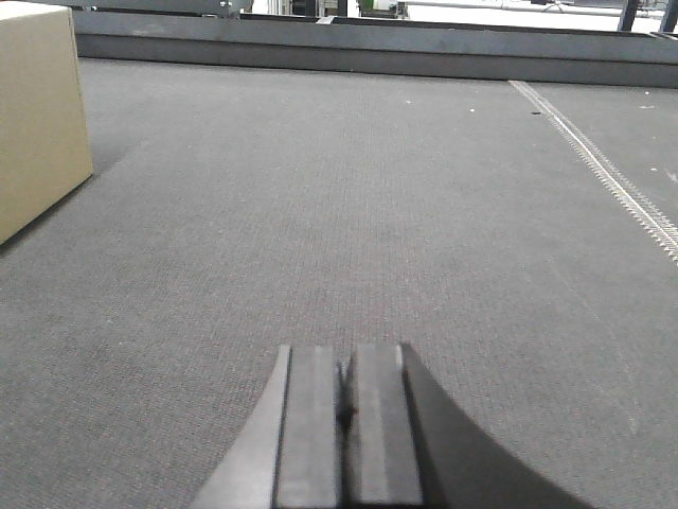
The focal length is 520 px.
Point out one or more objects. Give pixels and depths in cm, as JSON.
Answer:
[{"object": "box", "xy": [37, 111], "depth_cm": 41.7}]

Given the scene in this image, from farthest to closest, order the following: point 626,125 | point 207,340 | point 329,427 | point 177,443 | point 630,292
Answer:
point 626,125 > point 630,292 > point 207,340 > point 177,443 > point 329,427

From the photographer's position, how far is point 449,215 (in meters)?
0.458

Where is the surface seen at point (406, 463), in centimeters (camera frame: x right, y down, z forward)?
(1.0, 3.4, 7.8)

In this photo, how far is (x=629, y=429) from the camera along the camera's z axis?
25.9 centimetres

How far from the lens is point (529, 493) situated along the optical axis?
0.220 ft

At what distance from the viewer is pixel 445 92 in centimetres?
83.3

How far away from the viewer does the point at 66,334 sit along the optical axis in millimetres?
309

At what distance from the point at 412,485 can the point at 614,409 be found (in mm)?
241

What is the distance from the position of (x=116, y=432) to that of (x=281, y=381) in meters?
0.189

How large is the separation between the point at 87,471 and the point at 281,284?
0.532 ft

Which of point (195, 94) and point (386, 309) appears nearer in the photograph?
point (386, 309)

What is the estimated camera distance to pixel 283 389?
0.095 meters

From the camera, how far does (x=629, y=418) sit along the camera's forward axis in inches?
10.46

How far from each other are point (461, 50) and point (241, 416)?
805 mm

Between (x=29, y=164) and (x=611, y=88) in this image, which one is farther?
(x=611, y=88)

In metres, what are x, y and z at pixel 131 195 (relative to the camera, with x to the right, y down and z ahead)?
(-0.187, -0.038, 0.475)

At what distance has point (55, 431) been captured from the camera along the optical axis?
0.248 m
